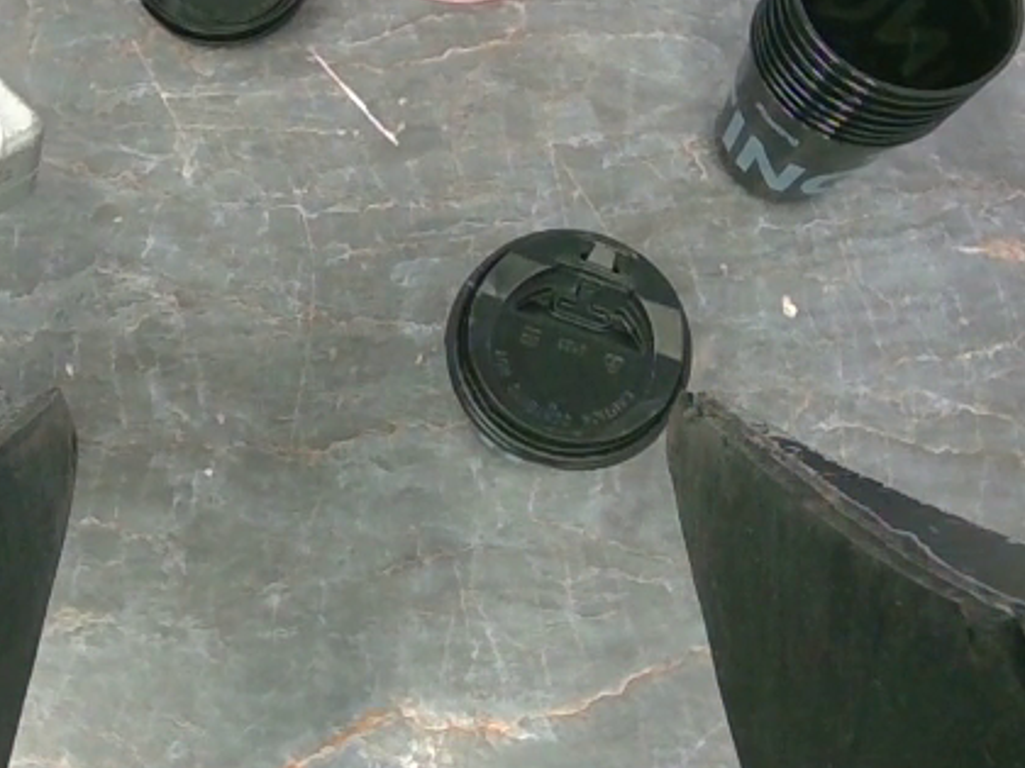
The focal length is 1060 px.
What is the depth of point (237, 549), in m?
0.454
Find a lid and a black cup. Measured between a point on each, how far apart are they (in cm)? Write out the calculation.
Lid: at (569, 352), depth ≈ 37.7 cm
Black cup: at (891, 6), depth ≈ 44.1 cm
Gap in the image plane ≈ 20.5 cm
Depth gap = 44.1 − 37.7 = 6.4 cm
Straight-line distance = √(gap in the image plane² + depth gap²) = √(20.5² + 6.4²) = 21.5 cm
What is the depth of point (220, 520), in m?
0.457
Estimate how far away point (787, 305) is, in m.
0.494
